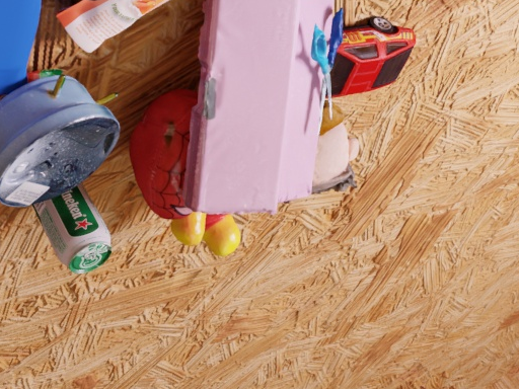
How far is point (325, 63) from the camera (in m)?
0.914
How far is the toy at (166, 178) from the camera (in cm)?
94.8
